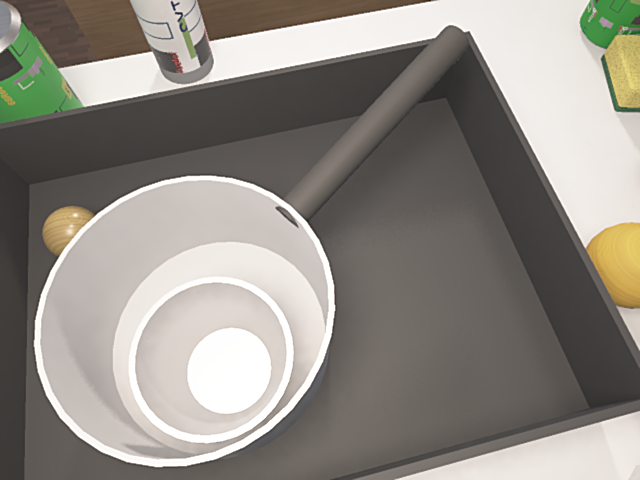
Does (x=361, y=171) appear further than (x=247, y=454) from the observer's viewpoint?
Yes

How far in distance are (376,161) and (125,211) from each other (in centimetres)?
21.7

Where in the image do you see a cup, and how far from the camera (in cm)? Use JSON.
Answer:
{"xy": [210, 359], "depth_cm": 33.0}

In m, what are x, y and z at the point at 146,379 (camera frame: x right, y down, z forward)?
(-0.099, 0.079, 0.267)

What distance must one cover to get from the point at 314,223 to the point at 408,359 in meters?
0.13

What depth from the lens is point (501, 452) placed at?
32.2 cm

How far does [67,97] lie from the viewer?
1.300 ft

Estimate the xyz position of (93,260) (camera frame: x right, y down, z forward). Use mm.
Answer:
(-149, 13, 308)

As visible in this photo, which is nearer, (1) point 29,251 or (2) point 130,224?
(2) point 130,224

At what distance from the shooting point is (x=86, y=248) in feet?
0.97

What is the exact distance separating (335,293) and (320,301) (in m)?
0.02

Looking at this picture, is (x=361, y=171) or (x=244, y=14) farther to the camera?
(x=244, y=14)

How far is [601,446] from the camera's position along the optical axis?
0.32m

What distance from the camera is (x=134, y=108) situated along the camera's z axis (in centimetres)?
36.6

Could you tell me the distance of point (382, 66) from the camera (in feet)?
1.28

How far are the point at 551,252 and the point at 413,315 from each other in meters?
0.11

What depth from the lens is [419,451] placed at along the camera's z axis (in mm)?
320

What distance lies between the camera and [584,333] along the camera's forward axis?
1.037 feet
